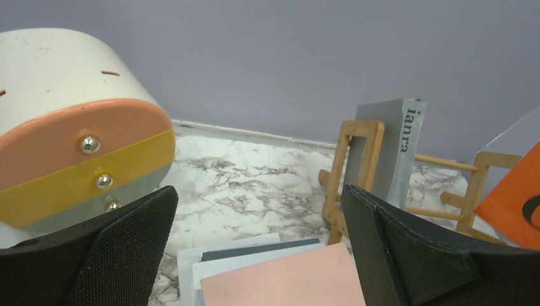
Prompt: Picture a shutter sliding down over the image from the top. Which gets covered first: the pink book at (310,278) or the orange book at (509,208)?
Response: the orange book

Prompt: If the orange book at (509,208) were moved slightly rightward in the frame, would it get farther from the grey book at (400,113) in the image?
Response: yes

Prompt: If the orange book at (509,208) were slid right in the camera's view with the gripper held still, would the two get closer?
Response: no

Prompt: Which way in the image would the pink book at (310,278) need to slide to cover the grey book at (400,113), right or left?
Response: right

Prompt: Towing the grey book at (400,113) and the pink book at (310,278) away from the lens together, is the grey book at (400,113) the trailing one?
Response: no

